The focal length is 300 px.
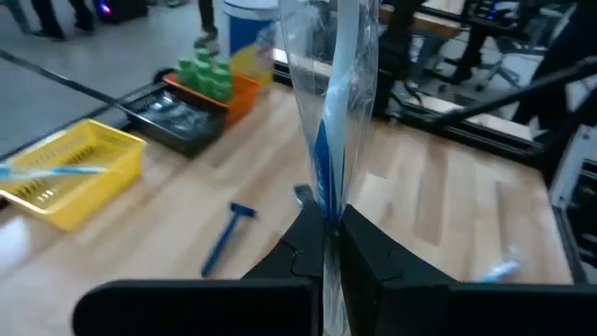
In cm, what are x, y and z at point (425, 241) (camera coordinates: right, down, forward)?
(18.3, 10.3, 43.9)

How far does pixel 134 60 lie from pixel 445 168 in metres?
2.77

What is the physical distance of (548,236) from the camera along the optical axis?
18.79 inches

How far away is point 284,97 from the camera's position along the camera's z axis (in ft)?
2.29

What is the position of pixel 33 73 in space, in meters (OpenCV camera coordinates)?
(-1.966, -0.715, 2.199)

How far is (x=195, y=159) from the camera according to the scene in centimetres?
50.4

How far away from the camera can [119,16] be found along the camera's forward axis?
309.2cm

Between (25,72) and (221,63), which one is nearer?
(221,63)

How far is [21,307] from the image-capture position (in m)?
0.31

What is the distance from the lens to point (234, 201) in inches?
17.64

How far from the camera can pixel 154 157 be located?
49.4 cm

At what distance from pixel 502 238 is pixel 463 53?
323.2cm

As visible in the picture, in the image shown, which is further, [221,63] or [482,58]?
[482,58]

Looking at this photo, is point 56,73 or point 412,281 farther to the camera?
point 56,73

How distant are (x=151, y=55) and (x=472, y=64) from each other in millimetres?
3112

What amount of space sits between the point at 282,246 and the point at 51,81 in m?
2.81

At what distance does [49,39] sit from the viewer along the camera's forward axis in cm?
264.2
